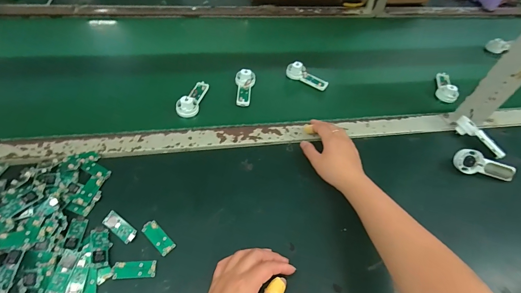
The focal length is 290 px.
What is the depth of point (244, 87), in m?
0.566
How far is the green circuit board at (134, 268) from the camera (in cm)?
35.5
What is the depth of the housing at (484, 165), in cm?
48.8
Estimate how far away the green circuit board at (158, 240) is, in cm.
38.3
